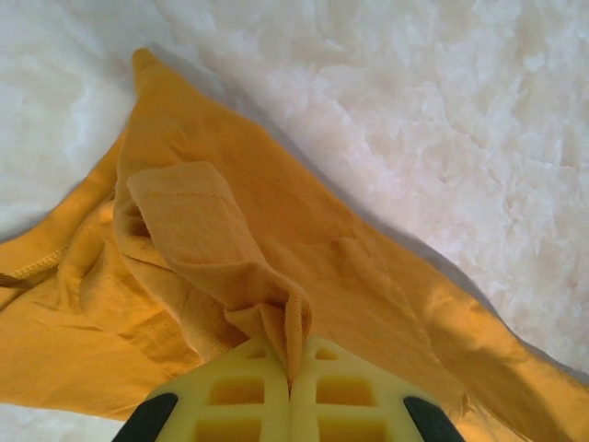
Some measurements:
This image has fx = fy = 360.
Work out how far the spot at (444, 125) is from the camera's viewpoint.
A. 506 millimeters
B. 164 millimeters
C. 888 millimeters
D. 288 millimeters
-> D
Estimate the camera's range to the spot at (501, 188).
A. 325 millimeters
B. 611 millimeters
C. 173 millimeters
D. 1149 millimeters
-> A
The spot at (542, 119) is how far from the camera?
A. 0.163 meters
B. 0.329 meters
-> B
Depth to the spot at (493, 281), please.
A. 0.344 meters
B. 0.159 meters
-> A
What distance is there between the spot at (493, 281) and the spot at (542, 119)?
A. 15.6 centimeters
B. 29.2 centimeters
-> A
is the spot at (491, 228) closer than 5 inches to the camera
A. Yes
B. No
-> B
